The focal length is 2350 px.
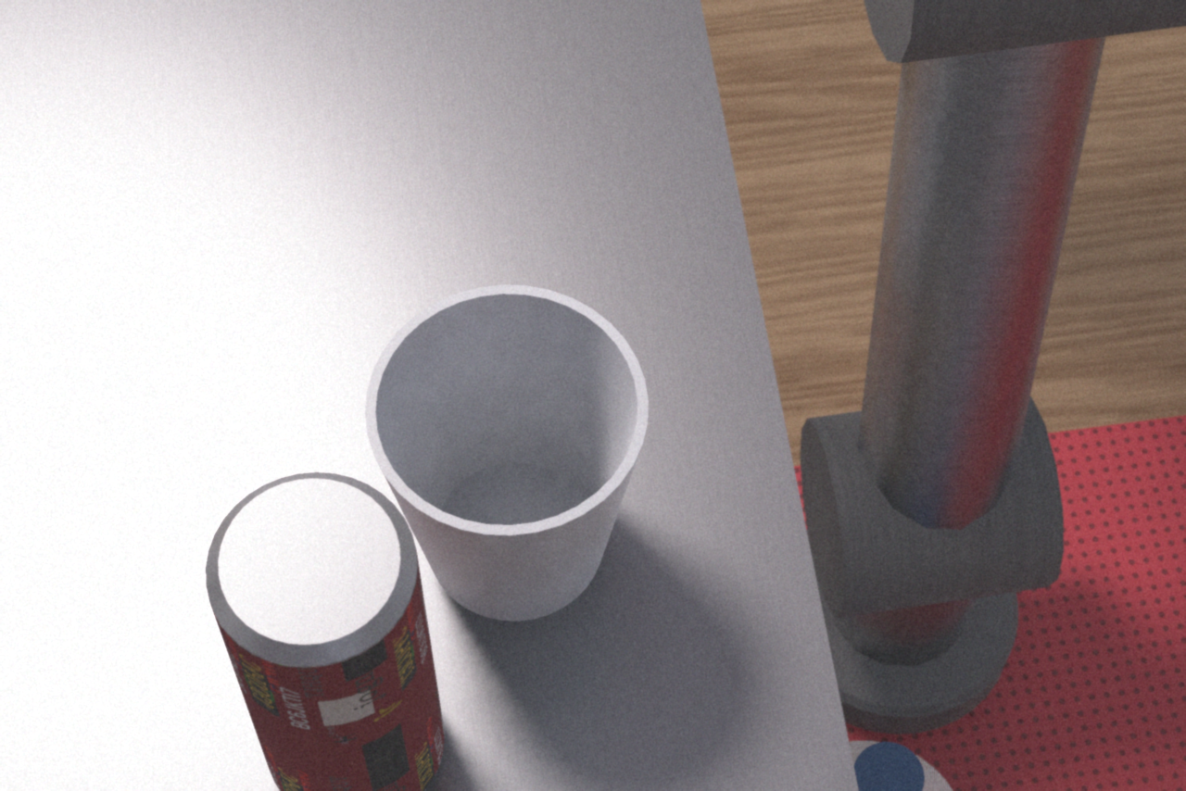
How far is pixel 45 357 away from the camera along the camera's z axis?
76.3 cm

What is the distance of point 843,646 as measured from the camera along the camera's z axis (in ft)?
4.26

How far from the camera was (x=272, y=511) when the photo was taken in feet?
1.93

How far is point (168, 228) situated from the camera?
786mm

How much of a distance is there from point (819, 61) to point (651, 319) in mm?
1642

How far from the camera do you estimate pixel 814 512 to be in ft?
3.99

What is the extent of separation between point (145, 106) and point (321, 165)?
6.7cm

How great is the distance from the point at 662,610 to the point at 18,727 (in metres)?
0.20

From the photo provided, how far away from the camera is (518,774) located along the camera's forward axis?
0.70 m

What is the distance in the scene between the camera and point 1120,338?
2217mm

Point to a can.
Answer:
(328, 634)

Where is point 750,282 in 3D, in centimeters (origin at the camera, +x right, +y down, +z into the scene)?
(5.2, -3.7, 77.7)

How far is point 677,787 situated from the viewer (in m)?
0.69

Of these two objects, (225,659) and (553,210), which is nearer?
(225,659)

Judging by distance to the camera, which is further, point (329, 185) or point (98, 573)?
point (329, 185)

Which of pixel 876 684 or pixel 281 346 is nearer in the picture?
pixel 281 346

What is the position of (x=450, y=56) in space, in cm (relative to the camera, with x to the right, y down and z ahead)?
(-5.0, -11.8, 82.0)

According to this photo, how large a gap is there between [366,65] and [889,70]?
1605 mm
